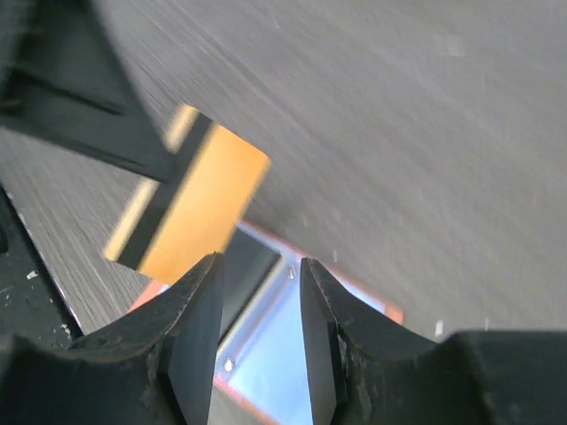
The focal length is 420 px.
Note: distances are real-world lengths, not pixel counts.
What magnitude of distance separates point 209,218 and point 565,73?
0.32 m

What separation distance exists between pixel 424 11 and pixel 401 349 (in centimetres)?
40.0

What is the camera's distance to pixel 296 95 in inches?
14.35

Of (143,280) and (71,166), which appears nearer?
(143,280)

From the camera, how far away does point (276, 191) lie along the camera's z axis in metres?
0.33

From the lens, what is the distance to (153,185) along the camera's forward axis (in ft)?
0.66

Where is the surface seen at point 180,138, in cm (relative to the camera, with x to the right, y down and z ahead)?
(-5.1, -3.6, 20.4)

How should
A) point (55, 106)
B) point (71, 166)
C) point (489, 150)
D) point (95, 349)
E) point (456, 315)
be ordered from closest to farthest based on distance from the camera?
1. point (95, 349)
2. point (55, 106)
3. point (456, 315)
4. point (489, 150)
5. point (71, 166)

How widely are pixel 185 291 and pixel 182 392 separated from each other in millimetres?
30

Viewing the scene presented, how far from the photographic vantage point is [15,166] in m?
0.36

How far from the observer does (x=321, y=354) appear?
0.09 meters

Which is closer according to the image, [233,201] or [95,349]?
[95,349]

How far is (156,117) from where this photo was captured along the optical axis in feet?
1.21

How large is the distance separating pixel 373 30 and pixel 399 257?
0.22 m

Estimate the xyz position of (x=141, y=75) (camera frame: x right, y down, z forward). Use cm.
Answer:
(-13.6, -13.1, 39.3)

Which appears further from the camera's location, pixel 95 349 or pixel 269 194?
pixel 269 194

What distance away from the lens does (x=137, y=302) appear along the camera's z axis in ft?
0.95

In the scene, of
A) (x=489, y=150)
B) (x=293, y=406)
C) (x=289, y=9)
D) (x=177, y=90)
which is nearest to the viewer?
(x=293, y=406)

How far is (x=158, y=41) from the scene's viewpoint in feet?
1.35

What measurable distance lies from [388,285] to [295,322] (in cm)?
6.8

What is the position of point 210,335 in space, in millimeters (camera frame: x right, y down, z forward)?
(-21, 35, 118)

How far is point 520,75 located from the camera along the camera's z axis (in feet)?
1.16

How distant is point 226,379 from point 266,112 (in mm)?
216
